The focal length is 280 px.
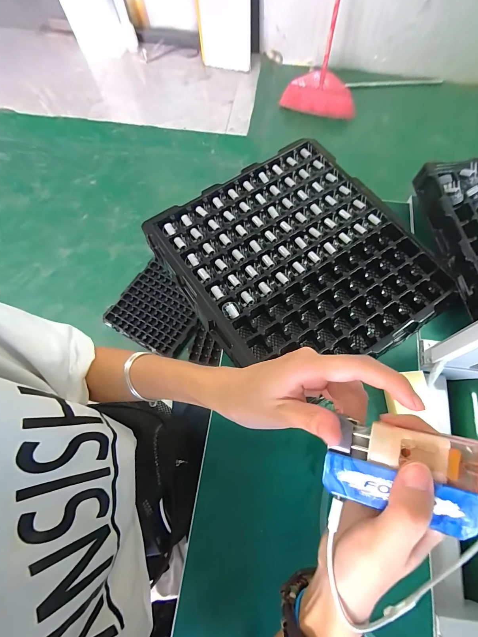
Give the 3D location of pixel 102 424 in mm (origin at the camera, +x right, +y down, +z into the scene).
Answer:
(-136, 110, 283)

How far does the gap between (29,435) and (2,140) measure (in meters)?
2.368

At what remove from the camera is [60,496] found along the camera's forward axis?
0.226m

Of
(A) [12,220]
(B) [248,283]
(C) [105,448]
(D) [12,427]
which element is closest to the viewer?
(D) [12,427]

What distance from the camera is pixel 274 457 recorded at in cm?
35.1

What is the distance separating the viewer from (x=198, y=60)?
2.146 meters

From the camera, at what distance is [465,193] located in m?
0.443

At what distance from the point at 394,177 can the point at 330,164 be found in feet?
5.398

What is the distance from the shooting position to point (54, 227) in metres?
1.597

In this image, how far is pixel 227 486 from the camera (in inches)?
13.66

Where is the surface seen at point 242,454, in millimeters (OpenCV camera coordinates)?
(6, 185, 356)

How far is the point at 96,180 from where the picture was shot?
1788mm

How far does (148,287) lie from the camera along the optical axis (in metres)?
1.373

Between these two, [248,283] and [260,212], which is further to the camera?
[260,212]

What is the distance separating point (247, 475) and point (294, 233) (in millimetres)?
382

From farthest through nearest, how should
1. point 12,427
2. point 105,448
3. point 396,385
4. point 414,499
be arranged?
point 105,448
point 12,427
point 396,385
point 414,499

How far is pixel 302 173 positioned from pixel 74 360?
47.7cm

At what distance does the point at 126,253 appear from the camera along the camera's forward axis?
152.4 cm

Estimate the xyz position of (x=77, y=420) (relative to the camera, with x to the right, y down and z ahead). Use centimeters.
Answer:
(-14.4, 9.5, 25.6)

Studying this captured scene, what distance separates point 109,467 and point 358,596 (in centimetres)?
23.8

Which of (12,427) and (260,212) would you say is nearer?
(12,427)

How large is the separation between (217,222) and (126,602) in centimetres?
50.6
